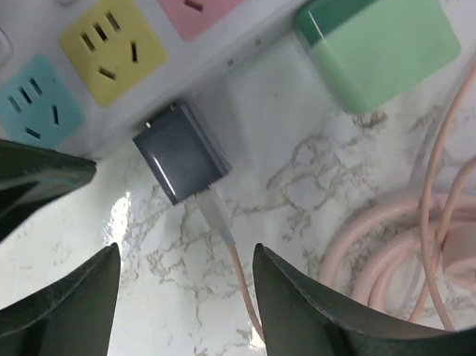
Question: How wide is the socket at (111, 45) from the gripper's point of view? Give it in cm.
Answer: ~3.4 cm

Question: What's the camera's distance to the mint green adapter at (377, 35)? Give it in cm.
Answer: ~12.4 cm

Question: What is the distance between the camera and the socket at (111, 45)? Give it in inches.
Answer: ~5.6 in

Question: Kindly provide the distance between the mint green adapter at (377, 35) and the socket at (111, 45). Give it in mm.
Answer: ~96 mm

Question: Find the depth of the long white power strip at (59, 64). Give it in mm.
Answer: ~146 mm

